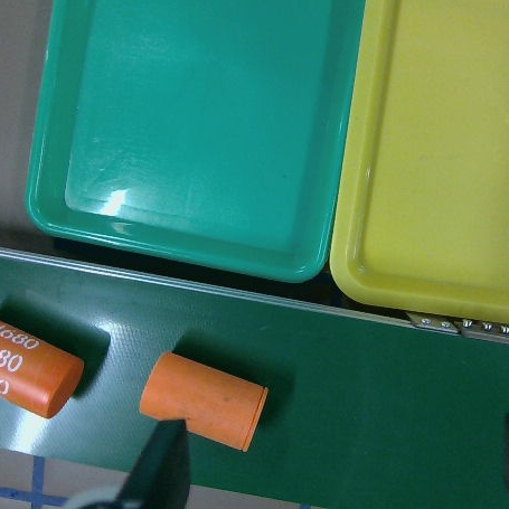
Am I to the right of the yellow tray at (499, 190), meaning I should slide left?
No.
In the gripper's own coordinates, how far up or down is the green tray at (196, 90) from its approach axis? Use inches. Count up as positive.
+6.0
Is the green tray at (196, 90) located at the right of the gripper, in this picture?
No.
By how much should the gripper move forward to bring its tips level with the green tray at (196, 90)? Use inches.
11.5
